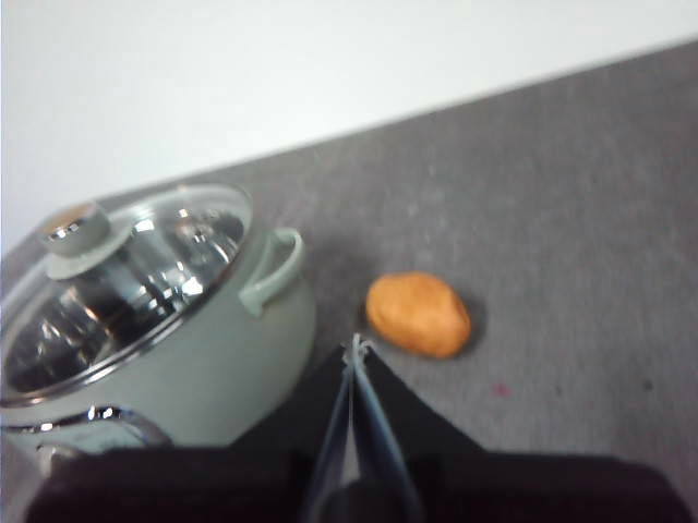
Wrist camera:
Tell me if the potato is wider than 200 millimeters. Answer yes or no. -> No
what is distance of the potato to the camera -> 358 millimeters.
